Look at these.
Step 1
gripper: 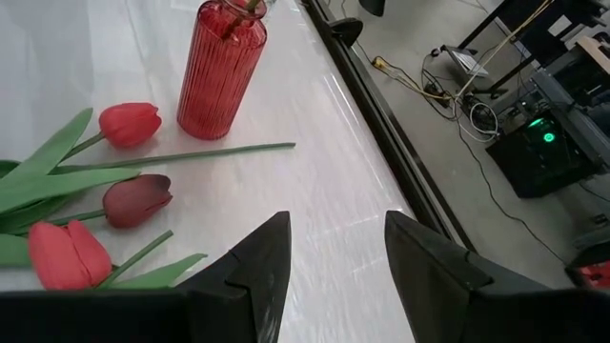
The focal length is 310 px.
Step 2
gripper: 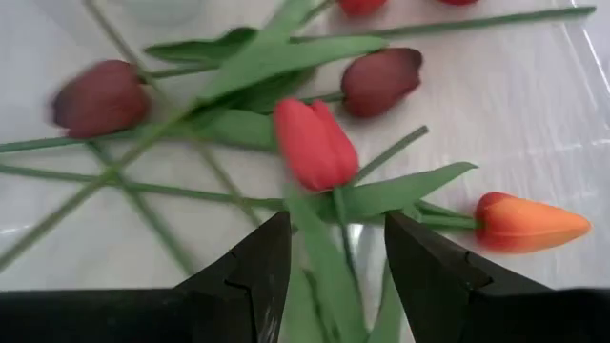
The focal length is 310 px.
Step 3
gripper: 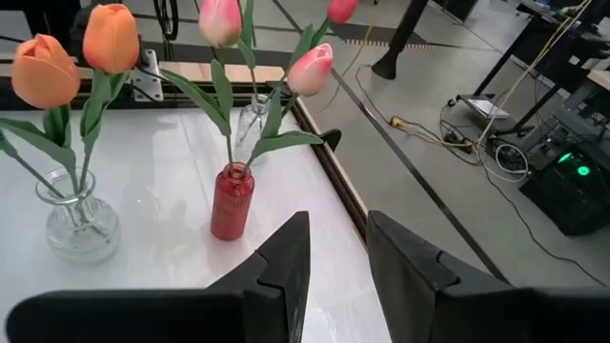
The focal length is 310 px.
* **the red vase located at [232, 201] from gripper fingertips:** 31.9 cm.
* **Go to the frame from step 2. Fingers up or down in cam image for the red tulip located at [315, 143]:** Up.
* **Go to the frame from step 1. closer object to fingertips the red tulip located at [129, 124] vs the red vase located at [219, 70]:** The red vase.
